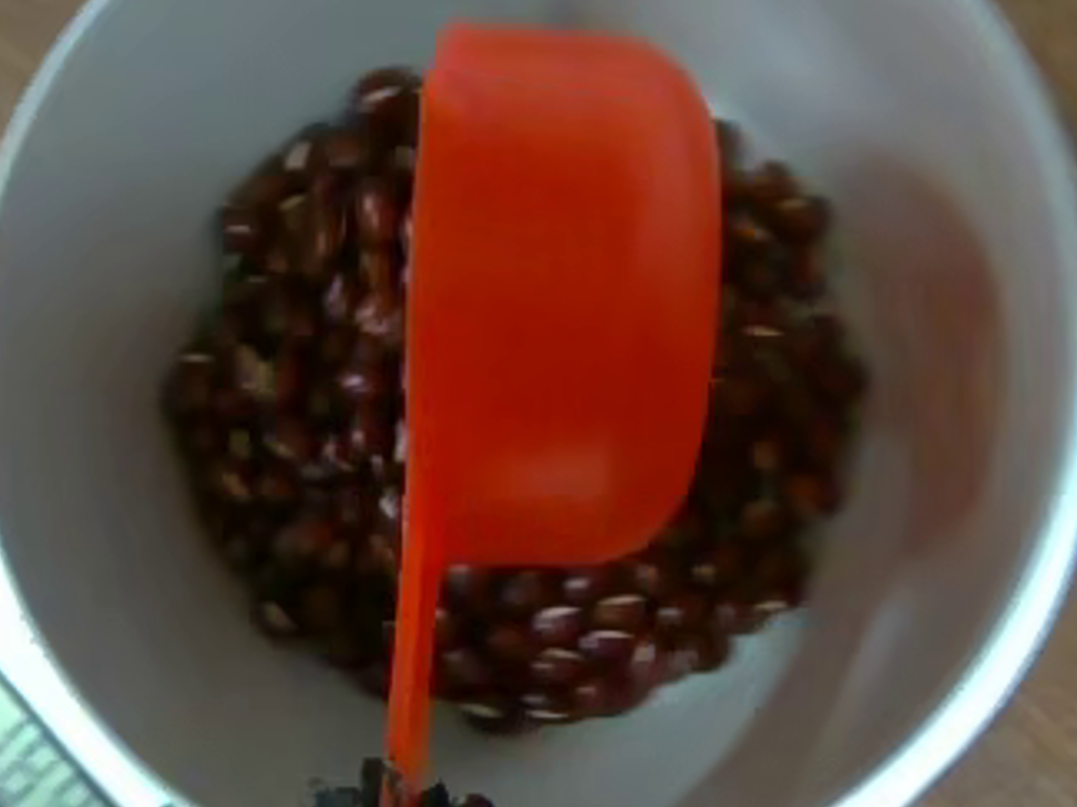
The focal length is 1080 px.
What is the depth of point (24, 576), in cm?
12.4
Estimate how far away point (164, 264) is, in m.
0.151
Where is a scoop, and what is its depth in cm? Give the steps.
Location: (563, 174)
Opposite edges: (407, 402), (702, 422)
Size in the image = √((702 - 407)² + (422 - 402)²) = 296 px
True size ≈ 2.7 cm
Distance = focal length × true size / size in the image = 1080 × 2.7 / 296 = 9.9 cm
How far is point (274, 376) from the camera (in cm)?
15.0
